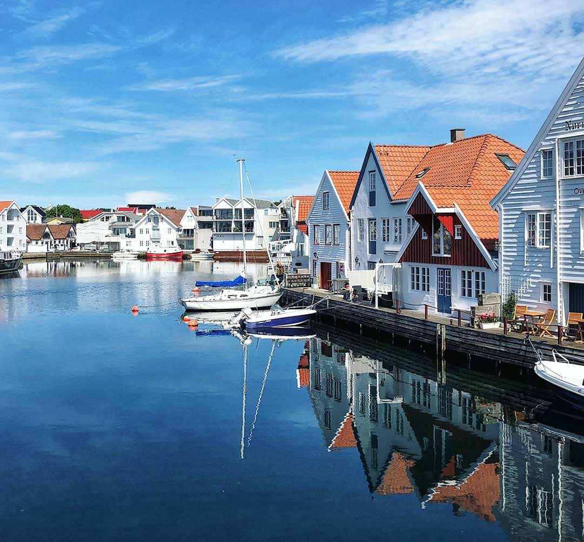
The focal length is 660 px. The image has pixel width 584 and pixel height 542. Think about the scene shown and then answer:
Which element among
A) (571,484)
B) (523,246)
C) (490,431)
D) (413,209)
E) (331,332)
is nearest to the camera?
(571,484)

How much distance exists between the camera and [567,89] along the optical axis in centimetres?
2878

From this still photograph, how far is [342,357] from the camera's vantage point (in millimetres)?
36781

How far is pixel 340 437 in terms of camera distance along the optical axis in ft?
73.4

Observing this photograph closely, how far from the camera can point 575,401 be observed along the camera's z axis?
2316 cm

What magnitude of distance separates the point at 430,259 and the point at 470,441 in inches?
689

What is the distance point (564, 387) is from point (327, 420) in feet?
27.9

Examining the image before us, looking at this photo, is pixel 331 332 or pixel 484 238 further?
pixel 331 332

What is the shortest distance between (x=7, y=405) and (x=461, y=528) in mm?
19037

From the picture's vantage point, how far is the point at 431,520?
16000mm

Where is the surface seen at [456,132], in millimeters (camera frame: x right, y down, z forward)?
(11932, -10088, 47656)

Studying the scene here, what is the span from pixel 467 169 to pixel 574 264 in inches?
521

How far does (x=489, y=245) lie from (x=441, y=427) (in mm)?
13777

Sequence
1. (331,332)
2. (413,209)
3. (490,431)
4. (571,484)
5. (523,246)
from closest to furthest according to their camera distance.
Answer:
(571,484) → (490,431) → (523,246) → (413,209) → (331,332)

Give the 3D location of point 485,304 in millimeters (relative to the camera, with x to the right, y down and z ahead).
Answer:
(9545, 1648, 32281)

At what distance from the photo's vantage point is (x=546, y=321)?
97.0 feet

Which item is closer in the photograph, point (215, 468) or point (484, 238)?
point (215, 468)

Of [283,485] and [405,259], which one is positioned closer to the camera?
[283,485]

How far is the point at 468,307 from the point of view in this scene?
3550 centimetres

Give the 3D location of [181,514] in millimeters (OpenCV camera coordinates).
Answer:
(-2752, 6040, 16297)

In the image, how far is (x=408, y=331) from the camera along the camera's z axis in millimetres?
36500

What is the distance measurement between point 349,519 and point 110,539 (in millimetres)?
5671

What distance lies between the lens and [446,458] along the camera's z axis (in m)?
20.2
